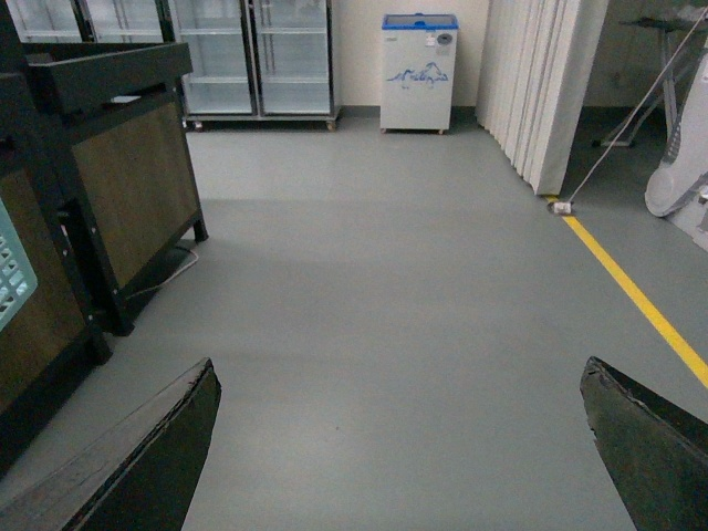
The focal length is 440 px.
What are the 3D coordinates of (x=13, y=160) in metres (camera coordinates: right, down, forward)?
(-0.711, -0.230, 0.910)

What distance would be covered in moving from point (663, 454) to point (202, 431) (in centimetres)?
8.6

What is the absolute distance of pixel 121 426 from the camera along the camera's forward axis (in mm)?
76

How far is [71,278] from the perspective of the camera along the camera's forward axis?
3.601ft

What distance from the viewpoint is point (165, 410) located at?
7.9cm

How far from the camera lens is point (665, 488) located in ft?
0.25

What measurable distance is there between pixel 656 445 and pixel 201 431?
8.5cm

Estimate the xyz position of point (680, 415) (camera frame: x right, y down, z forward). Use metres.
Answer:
(0.058, 0.026, 0.077)

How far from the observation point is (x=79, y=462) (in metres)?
0.07

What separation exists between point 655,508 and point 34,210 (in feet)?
3.90

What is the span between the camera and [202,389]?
3.52 inches

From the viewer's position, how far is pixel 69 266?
108.7 cm

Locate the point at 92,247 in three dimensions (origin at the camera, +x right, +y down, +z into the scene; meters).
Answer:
(-0.687, -0.062, 1.146)

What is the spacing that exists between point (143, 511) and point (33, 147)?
115.1cm

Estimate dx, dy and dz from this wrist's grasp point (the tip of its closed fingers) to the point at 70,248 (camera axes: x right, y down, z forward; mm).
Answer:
(-716, -79, 987)

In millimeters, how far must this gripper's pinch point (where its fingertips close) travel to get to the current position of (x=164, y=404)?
47

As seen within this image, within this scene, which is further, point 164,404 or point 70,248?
point 70,248

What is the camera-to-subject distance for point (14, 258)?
30.95 inches

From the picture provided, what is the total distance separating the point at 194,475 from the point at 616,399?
0.09 metres

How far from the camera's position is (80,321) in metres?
1.14
